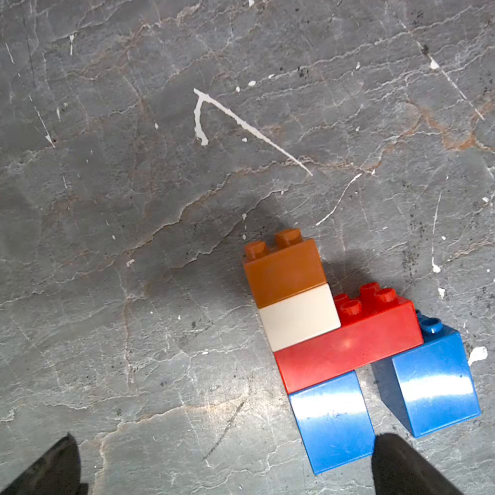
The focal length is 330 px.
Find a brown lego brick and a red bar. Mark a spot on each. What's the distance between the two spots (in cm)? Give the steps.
Brown lego brick: pixel (282, 271), depth ≈ 13.9 cm
Red bar: pixel (378, 331), depth ≈ 14.3 cm
Offset in the image plane ≈ 4.8 cm
Depth offset = 14.3 − 13.9 = 0.4 cm
Straight-line distance = √(offset in the image plane² + depth offset²) = √(4.8² + 0.4²) = 4.8 cm
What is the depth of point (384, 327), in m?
0.143
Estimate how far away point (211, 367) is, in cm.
17.6
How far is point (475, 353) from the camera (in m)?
0.176
